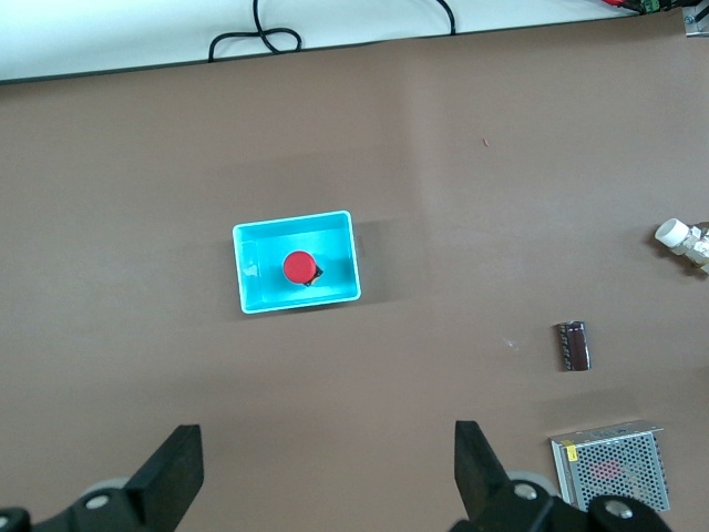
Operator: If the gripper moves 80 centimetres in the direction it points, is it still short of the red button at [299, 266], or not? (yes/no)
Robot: no
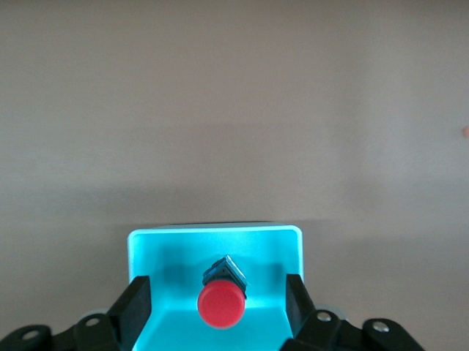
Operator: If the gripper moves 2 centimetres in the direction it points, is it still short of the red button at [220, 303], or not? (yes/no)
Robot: yes
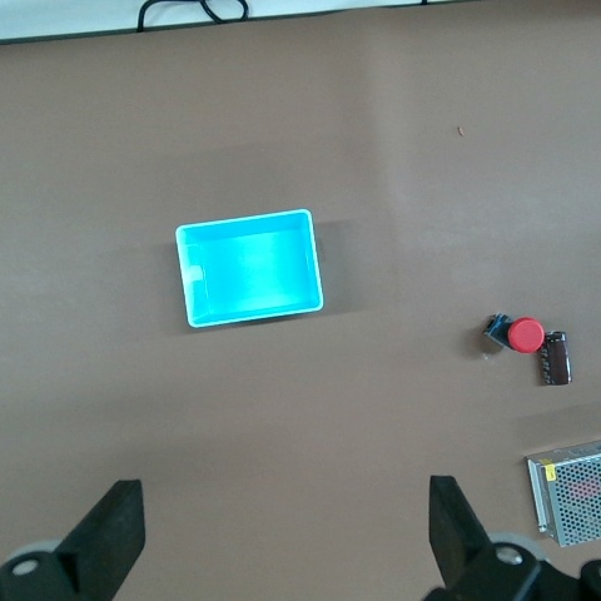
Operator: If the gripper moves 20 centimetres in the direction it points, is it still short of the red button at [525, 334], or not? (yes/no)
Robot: yes
